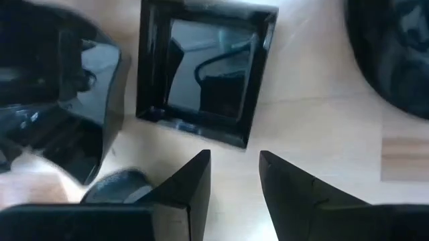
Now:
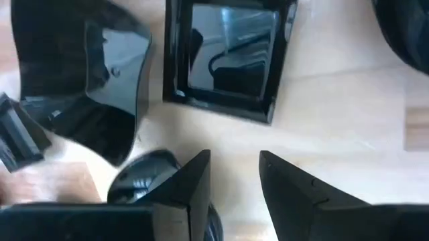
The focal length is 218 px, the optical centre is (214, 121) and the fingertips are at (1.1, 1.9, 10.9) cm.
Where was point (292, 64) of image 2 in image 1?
[268, 87]
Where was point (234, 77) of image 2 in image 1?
[214, 95]
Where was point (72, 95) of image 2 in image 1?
[43, 105]
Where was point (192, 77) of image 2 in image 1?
[169, 93]
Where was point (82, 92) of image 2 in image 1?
[55, 101]
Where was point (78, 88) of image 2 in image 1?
[49, 97]
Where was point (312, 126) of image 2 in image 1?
[286, 152]
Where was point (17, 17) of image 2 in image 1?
out of view
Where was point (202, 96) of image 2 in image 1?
[177, 116]
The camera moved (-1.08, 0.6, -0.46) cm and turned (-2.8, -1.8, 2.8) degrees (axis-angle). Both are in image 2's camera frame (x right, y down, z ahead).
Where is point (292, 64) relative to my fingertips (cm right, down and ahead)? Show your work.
Match in image 1: (268, 87)
Lens distortion: small
Without the rotation = (268, 87) rotated by (2.8, 1.8, -2.8) degrees = (274, 73)
Parallax in x = 274 − 292 = -18 px
Pixels from centre = 274 − 214 = 60 px
Depth = (focal length × move right − pixels from centre × move ahead) / parallax = (218 × (-1.08) − 60 × (-0.46)) / (-18) = (-235.44 − (-27.6)) / (-18) = -207.84 / (-18) = 11.5 cm
Right of the camera = (x − centre x) × depth / focal length = (292 − 214) × 11.5 / 218 = 4.1 cm
Down from the camera = (y − centre y) × depth / focal length = (64 − 121) × 11.5 / 218 = -3.0 cm
Offset = (right, down, depth) − fingertips = (4.1, -3.0, 11.5) − (1.1, 1.9, 10.9) = (3.0, -4.9, 0.6) cm
Between the fingers? no
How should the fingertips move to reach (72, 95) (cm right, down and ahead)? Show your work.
Match in image 1: (43, 105)
Lens distortion: small
Without the rotation = (43, 105) rotated by (2.8, 1.8, -2.8) degrees = (52, 103)
Parallax in x = 52 − 72 = -20 px
Pixels from centre = 52 − 214 = -162 px
Depth = (focal length × move right − pixels from centre × move ahead) / parallax = (218 × (-1.08) − (-162) × (-0.46)) / (-20) = (-235.44 − 74.52) / (-20) = -309.96 / (-20) = 15.5 cm
Right of the camera = (x − centre x) × depth / focal length = (72 − 214) × 15.5 / 218 = -10.1 cm
Down from the camera = (y − centre y) × depth / focal length = (95 − 121) × 15.5 / 218 = -1.8 cm
Offset = (right, down, depth) − fingertips = (-10.1, -1.8, 15.5) − (1.1, 1.9, 10.9) = (-11.2, -3.7, 4.6) cm
Between the fingers? no
